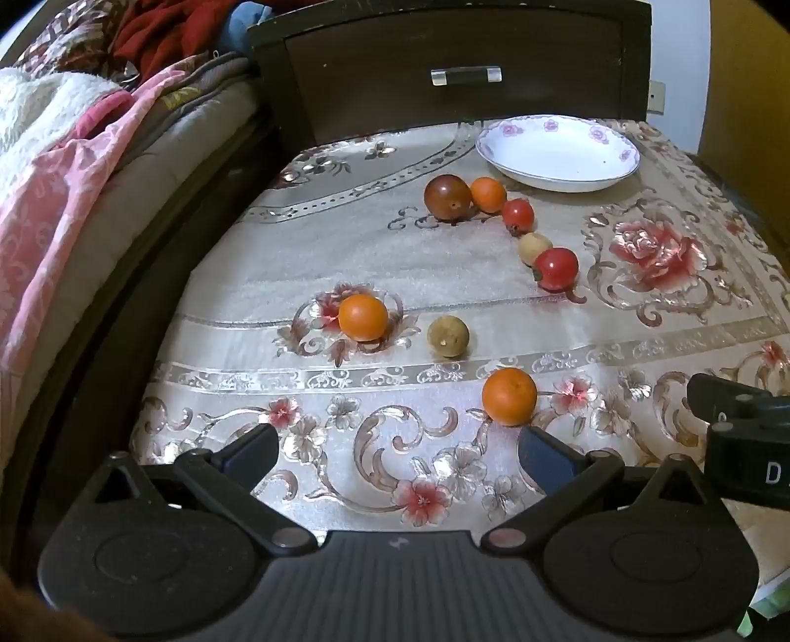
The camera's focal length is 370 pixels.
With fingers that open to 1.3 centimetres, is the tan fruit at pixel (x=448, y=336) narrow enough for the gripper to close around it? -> Nope
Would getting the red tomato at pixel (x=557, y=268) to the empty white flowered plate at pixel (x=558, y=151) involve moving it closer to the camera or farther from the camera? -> Farther
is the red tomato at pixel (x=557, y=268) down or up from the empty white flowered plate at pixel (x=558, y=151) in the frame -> Down
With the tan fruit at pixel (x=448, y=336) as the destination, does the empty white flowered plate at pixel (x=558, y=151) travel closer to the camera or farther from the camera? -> Closer
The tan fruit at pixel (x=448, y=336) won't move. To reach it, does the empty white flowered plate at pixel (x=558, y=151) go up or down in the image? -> Down
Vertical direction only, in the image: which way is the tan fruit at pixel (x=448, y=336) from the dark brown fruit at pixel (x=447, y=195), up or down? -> Down
